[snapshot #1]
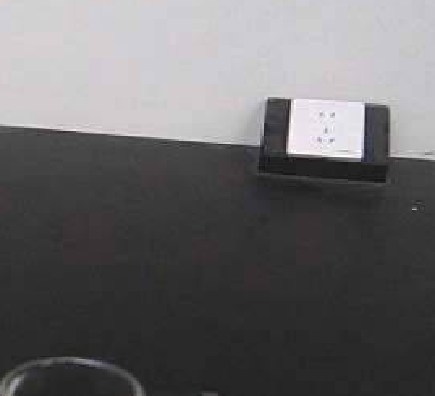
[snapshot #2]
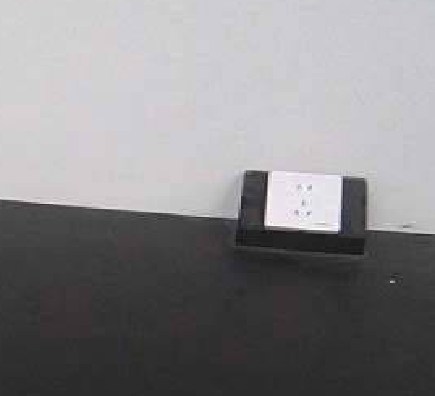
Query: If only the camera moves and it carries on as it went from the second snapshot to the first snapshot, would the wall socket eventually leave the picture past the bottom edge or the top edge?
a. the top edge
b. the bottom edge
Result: a
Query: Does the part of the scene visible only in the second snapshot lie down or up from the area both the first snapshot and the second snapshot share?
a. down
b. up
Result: b
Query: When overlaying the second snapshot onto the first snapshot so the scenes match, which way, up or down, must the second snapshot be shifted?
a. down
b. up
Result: b
